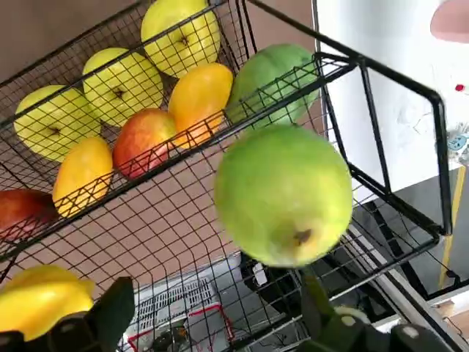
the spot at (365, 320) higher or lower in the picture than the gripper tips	lower
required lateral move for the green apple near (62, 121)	left
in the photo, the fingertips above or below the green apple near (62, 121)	below
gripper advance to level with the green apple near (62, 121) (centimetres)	24.7
